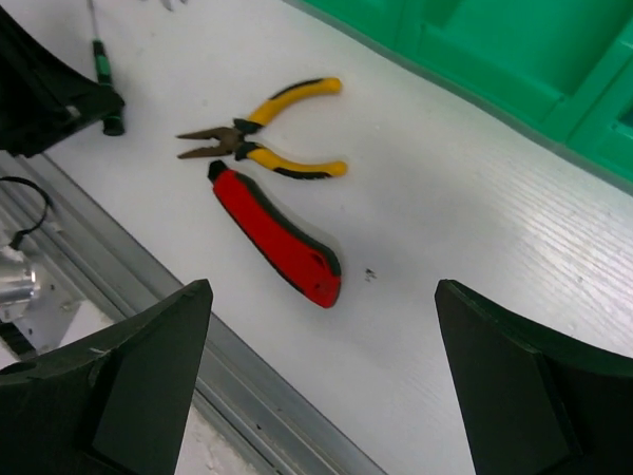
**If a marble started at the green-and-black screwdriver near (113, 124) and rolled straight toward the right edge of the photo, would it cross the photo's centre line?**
Yes.

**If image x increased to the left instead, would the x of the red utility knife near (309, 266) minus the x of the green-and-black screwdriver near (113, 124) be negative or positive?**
Negative.

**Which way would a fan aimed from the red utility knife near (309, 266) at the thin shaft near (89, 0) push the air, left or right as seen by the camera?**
Left.

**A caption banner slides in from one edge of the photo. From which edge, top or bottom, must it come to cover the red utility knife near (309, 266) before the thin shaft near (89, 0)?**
Bottom.

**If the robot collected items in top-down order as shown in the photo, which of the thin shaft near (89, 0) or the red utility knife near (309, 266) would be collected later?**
The red utility knife.

